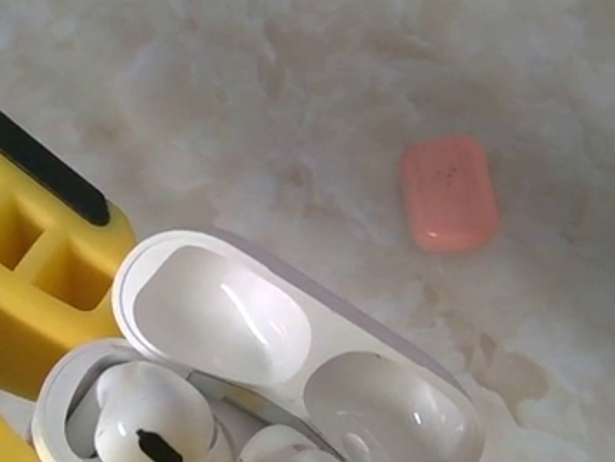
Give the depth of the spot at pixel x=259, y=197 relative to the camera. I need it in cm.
36.9 cm.
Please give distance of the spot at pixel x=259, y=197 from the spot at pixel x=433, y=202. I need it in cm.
9.4 cm.
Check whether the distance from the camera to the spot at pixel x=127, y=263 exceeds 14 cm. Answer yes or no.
No.
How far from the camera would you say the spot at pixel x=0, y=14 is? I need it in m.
0.433 m.
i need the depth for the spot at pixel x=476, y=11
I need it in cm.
39.3 cm.
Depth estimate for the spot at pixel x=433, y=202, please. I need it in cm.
33.6 cm.
